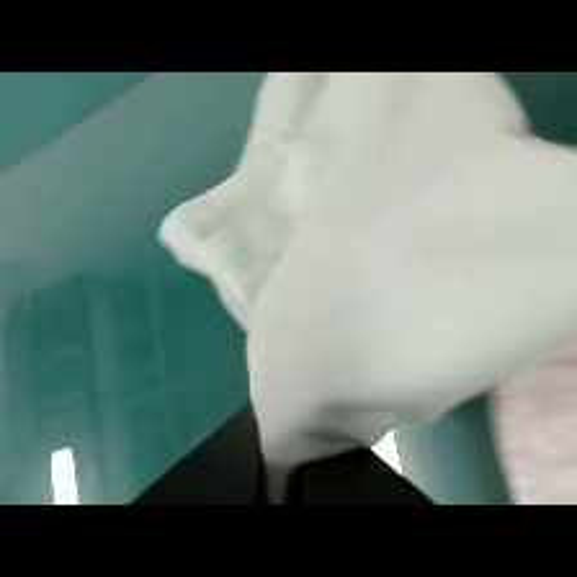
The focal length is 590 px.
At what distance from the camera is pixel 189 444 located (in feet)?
1.376

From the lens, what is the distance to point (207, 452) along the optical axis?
0.409ft

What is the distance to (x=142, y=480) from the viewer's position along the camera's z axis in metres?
0.440
